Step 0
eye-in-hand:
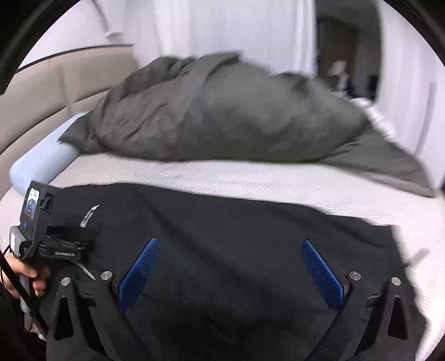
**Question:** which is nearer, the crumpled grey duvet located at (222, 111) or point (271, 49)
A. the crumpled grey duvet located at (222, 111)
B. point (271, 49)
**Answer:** A

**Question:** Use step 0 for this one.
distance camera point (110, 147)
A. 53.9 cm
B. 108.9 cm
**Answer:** A

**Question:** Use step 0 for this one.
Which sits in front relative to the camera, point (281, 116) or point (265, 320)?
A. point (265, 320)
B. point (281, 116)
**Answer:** A

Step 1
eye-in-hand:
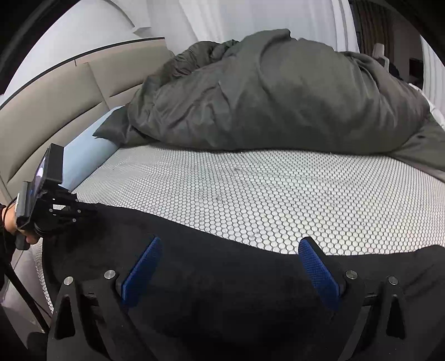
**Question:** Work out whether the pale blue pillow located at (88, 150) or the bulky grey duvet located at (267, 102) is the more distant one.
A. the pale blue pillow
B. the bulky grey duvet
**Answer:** A

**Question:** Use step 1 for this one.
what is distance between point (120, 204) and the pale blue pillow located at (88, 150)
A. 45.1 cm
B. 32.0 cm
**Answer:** A

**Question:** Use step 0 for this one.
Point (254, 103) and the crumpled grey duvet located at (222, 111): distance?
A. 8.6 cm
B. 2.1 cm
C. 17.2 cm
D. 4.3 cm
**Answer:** A

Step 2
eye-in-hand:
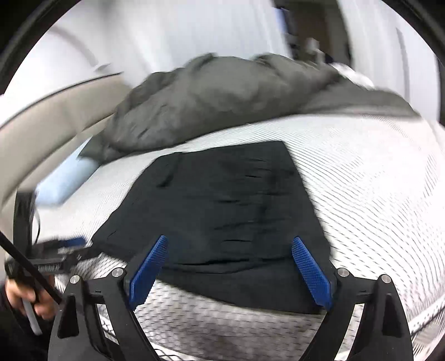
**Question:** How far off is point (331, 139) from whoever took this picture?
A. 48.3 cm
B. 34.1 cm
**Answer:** B

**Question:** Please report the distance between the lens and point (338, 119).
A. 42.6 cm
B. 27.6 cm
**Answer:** A

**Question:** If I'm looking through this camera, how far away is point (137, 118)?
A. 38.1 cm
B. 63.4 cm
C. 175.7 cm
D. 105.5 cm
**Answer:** B

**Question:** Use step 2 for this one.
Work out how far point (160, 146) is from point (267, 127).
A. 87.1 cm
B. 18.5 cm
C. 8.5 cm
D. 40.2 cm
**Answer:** D

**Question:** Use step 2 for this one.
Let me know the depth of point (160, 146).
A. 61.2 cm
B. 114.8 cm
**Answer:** A

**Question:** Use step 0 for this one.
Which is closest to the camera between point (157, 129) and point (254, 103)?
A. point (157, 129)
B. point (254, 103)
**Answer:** B

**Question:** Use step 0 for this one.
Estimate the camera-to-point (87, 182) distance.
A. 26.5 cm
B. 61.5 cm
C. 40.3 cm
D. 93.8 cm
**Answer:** C

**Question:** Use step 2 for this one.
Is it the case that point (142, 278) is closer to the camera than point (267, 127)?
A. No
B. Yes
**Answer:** B

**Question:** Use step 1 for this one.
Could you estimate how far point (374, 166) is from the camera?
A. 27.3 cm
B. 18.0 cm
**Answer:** A

